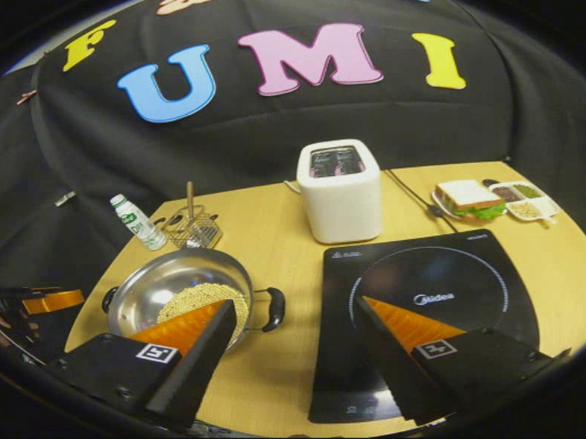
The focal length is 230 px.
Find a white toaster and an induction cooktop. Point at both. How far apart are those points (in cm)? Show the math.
White toaster: pixel (339, 190), depth: about 30.7 cm
Induction cooktop: pixel (425, 307), depth: about 20.9 cm
Difference across the image: about 18.6 cm
Depth difference = 30.7 - 20.9 = 9.8 cm
Straight-line distance = sqrt(difference across the image^2 + depth difference^2) = sqrt(18.6^2 + 9.8^2) = 21.0 cm
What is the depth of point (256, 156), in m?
0.626
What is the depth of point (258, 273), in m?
0.380
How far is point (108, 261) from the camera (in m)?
0.862
